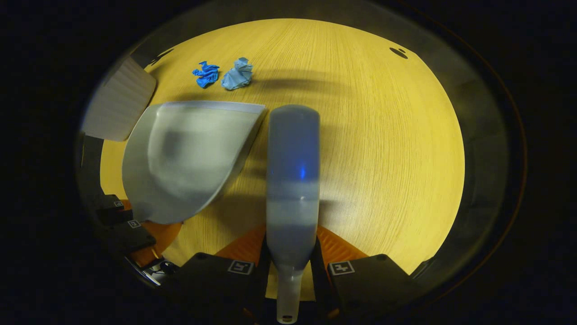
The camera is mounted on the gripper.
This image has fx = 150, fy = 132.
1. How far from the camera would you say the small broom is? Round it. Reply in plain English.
It's 0.09 meters away.
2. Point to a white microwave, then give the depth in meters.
I don't see the white microwave anywhere in the frame.
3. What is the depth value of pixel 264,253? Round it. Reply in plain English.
That's 0.09 meters.
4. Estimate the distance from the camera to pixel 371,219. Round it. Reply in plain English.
I'd say 0.14 meters.
